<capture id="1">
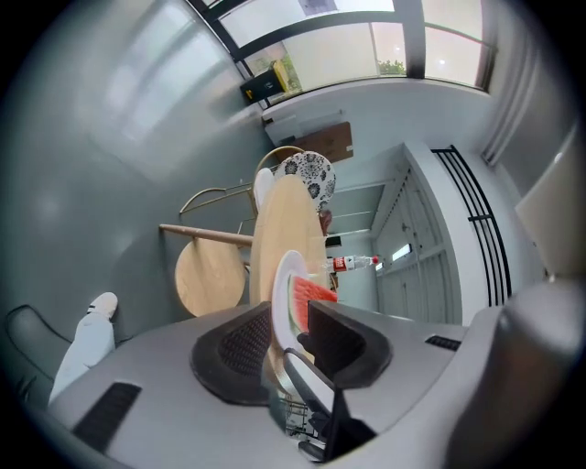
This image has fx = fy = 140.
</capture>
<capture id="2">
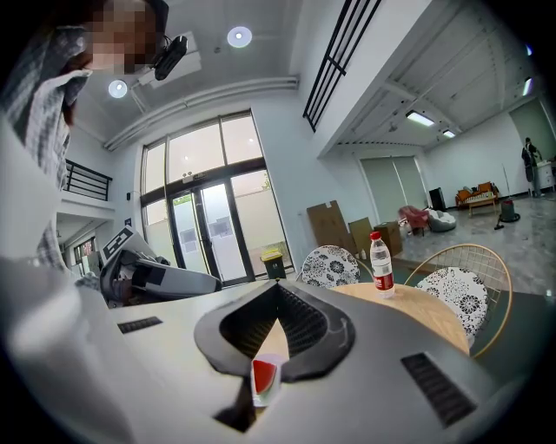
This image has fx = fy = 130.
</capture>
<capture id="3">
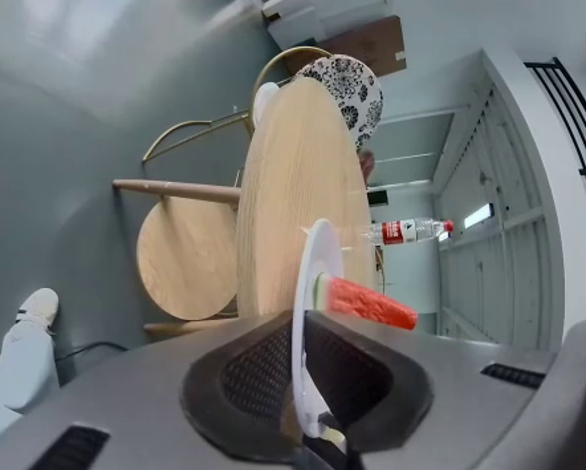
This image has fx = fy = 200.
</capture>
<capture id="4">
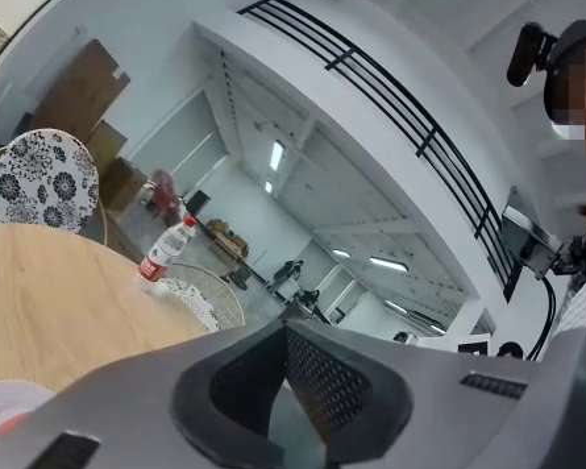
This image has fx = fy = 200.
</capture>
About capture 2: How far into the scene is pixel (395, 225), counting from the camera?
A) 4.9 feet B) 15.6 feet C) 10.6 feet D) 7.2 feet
D
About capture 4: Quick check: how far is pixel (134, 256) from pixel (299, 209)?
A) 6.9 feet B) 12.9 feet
B
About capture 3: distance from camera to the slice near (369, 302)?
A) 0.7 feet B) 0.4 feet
B
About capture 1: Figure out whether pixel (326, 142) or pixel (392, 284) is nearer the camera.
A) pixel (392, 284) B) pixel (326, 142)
B
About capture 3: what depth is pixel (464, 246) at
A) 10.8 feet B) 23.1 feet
A
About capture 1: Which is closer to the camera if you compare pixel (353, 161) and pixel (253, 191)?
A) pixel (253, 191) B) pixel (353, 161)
A
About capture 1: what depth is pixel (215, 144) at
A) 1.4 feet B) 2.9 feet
B
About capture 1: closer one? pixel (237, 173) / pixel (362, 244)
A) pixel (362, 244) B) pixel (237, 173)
B
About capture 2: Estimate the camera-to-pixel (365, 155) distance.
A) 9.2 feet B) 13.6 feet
A
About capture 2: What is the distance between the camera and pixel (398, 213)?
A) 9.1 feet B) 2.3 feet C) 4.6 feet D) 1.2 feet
A
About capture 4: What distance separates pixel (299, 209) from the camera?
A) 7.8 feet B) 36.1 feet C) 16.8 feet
C
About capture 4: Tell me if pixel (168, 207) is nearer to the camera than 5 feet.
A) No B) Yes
A
